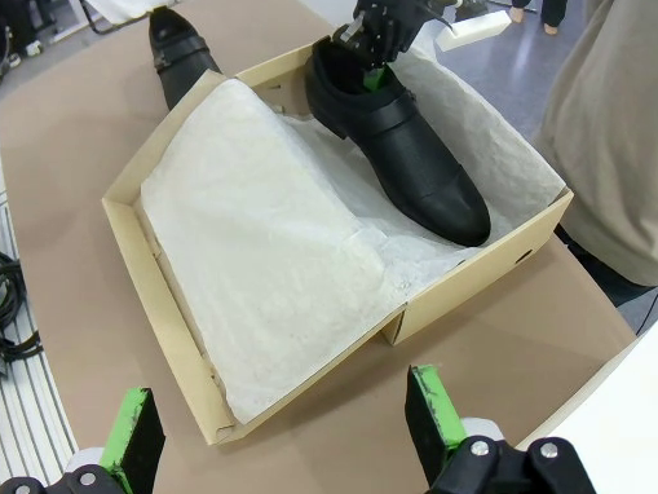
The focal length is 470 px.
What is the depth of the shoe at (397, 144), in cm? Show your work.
Real span ≈ 7.2 cm
Edges: (373, 167), (425, 120)
Span in pixels = sqrt((425 - 373)^2 + (167 - 120)^2) = 70 px
Distance from the camera = focal length * real span / span in pixels = 470 * 7.2 / 70 = 48.3 cm
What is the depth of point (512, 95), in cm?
184.2
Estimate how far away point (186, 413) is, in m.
0.455
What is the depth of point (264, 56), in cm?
70.3
